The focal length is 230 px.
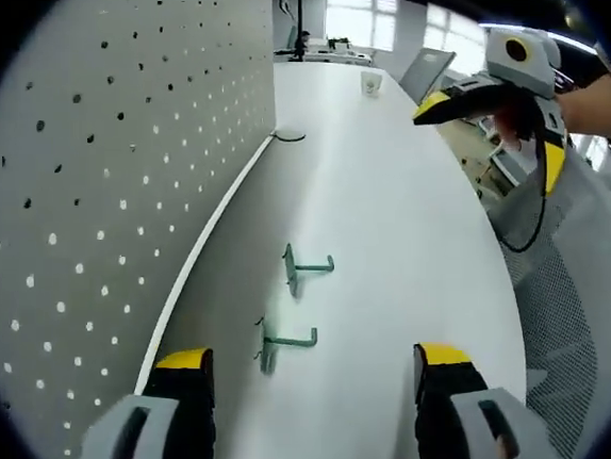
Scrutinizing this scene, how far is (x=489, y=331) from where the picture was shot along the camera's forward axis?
0.145 m

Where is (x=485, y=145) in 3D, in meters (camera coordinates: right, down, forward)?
(2.777, -1.378, 2.485)

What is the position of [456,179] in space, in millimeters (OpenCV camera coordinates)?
(249, -88, 309)

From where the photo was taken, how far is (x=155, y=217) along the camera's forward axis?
144 millimetres

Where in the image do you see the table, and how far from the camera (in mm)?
(414, 228), 232 mm

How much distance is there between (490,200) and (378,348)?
2.177m

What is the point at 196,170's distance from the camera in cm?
18.8

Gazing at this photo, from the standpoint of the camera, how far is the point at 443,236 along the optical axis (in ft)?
0.736

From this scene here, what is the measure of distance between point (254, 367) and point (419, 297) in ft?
0.494

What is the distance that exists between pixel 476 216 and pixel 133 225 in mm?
380

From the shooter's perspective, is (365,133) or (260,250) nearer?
(260,250)

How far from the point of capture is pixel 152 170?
132mm

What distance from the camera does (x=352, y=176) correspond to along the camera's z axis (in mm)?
296

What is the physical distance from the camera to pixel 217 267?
0.199 metres

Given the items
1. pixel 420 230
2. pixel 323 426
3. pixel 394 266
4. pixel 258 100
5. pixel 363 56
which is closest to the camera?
pixel 323 426

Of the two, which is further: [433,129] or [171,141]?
[433,129]

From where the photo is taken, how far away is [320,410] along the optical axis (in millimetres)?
118

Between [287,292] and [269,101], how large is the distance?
30.7 cm
